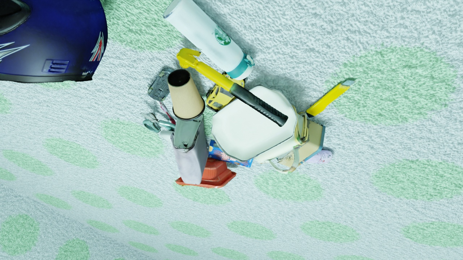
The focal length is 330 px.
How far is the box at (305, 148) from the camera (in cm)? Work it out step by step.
Opposite edges: (320, 124), (289, 166)
Physical size parallel to the image plane ~ 15.1 cm
Apparent size = sqrt((320 - 289)**2 + (166 - 124)**2) = 52 px
Depth = focal length * physical size / apparent size = 330 * 15.1 / 52 = 95.8 cm
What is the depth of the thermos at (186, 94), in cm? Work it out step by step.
Opposite edges: (171, 72), (194, 117)
Physical size parallel to the image plane ~ 13.6 cm
Apparent size = sqrt((194 - 171)**2 + (117 - 72)**2) = 51 px
Depth = focal length * physical size / apparent size = 330 * 13.6 / 51 = 88.0 cm
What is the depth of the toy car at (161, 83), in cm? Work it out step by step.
Opposite edges: (173, 70), (152, 98)
Physical size parallel to the image plane ~ 9.6 cm
Apparent size = sqrt((173 - 152)**2 + (98 - 70)**2) = 35 px
Depth = focal length * physical size / apparent size = 330 * 9.6 / 35 = 90.5 cm
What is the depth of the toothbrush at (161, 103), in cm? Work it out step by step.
Opposite edges: (150, 88), (175, 124)
Physical size parallel to the image plane ~ 13.5 cm
Apparent size = sqrt((175 - 150)**2 + (124 - 88)**2) = 44 px
Depth = focal length * physical size / apparent size = 330 * 13.5 / 44 = 101.2 cm
